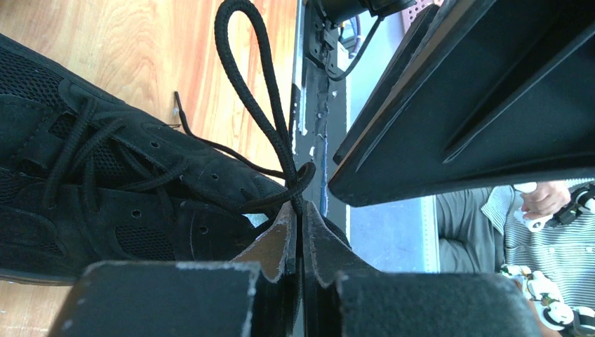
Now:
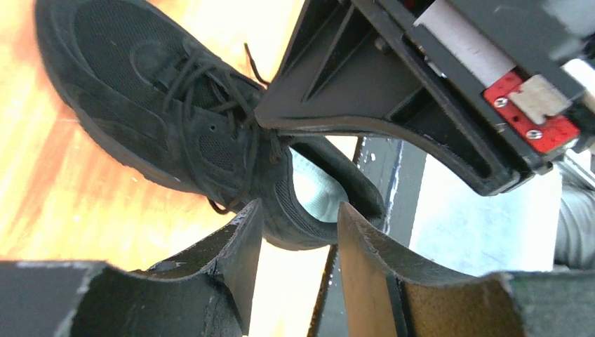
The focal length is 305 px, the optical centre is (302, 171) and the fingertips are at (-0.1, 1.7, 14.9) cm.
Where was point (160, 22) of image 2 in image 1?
[7, 58]
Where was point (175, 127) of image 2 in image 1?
[70, 224]
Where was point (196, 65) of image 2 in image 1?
[93, 126]
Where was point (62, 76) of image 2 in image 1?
out of view
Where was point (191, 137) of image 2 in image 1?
[101, 231]
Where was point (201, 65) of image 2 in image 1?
[101, 126]
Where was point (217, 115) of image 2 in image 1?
[141, 195]
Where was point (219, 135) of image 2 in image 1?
[149, 221]
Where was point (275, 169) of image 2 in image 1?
[235, 249]
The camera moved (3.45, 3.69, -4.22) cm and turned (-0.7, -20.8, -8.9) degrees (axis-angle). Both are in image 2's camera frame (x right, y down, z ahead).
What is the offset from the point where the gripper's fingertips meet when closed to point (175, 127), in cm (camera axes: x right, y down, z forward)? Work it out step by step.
Match in image 1: (70, 224)
Lens distortion: small
Corrected for the turn = (70, 224) rotated by (0.7, 20.8, 8.9) degrees = (208, 189)
Parallax in y = 189 - 127 = 62 px
Pixels from centre = 189 - 171 = 18 px
Depth = (focal length * move down - pixels from centre * move ahead) / parallax = (305 * 3.69 - 18 * (-4.22)) / 62 = (1125.45 - (-75.96)) / 62 = 1201.41 / 62 = 19.4 cm
Right of the camera = (x - centre x) * depth / focal length = (175 - 302) * 19.4 / 305 = -8.1 cm
Down from the camera = (y - centre y) * depth / focal length = (127 - 171) * 19.4 / 305 = -2.8 cm
Offset = (right, down, depth) - fingertips = (-8.1, -2.8, 19.4) - (-0.1, 1.7, 14.9) = (-8.0, -4.5, 4.5) cm
If I closed now, would that point be between the fingertips? no
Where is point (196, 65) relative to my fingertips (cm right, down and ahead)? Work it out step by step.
Match in image 1: (93, 126)
Lens distortion: small
Corrected for the turn = (93, 126) rotated by (0.7, 20.8, 8.9) degrees = (235, 110)
Parallax in y = 110 - 65 = 45 px
Pixels from centre = 110 - 171 = -61 px
Depth = (focal length * move down - pixels from centre * move ahead) / parallax = (305 * 3.69 - (-61) * (-4.22)) / 45 = (1125.45 - 257.42) / 45 = 868.03 / 45 = 19.3 cm
Right of the camera = (x - centre x) * depth / focal length = (196 - 302) * 19.3 / 305 = -6.7 cm
Down from the camera = (y - centre y) * depth / focal length = (65 - 171) * 19.3 / 305 = -6.7 cm
Offset = (right, down, depth) - fingertips = (-6.7, -6.7, 19.3) - (-0.1, 1.7, 14.9) = (-6.6, -8.4, 4.4) cm
If I closed now, would that point be between the fingertips? no
